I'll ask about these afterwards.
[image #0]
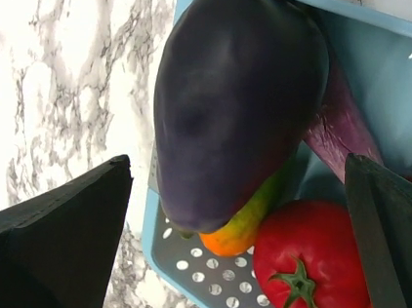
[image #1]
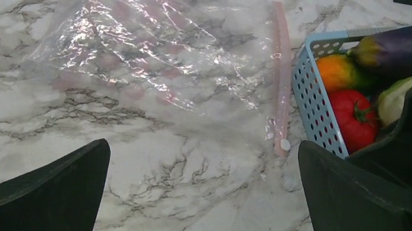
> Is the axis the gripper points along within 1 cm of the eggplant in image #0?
no
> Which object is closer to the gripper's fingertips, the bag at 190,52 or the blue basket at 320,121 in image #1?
the blue basket
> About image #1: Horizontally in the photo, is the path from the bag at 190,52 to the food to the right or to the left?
right
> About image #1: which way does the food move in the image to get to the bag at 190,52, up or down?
up
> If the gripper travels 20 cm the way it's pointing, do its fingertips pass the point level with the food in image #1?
yes
